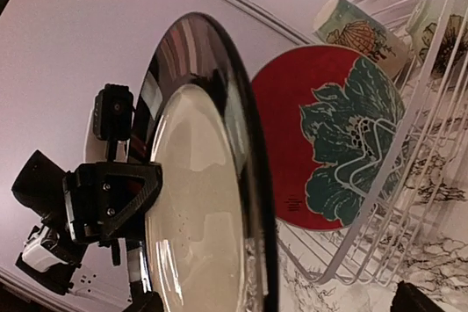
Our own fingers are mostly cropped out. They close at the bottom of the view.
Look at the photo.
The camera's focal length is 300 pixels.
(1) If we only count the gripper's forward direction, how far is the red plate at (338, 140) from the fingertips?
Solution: Approximately 26.0 cm
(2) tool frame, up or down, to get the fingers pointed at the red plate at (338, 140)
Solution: Down
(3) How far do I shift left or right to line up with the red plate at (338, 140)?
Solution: 7.7 cm to the right
